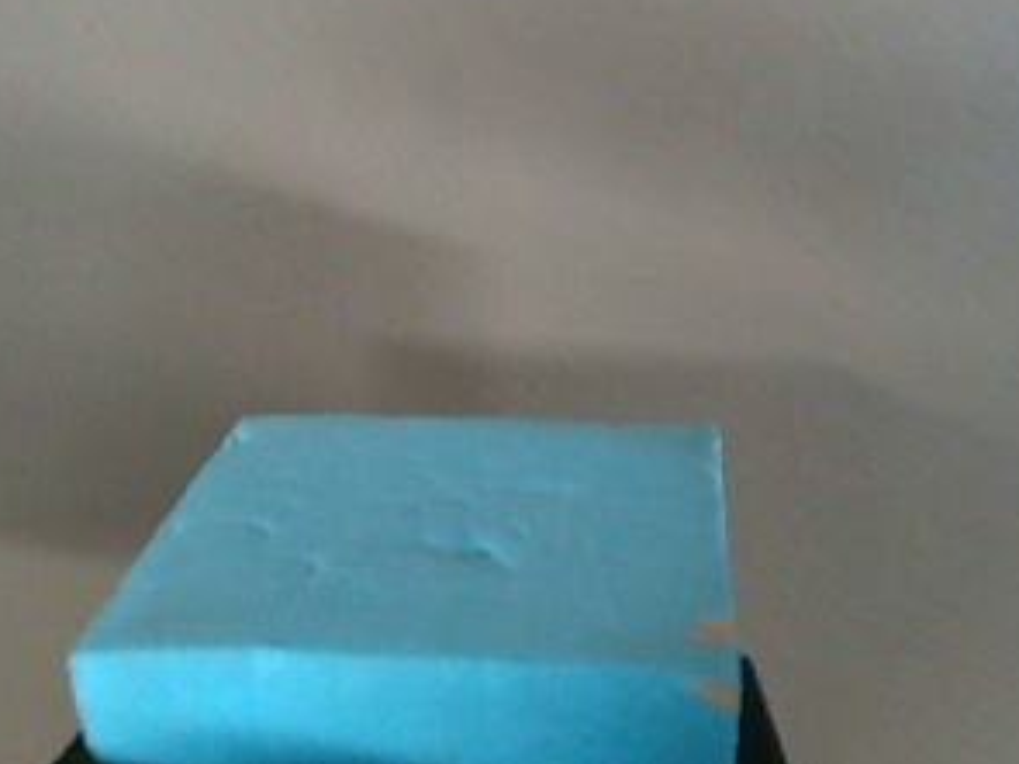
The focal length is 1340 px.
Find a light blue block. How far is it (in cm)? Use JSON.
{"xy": [405, 686], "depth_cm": 11.9}
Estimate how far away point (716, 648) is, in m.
0.120
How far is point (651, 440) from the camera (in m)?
0.165
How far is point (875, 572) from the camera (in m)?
0.246
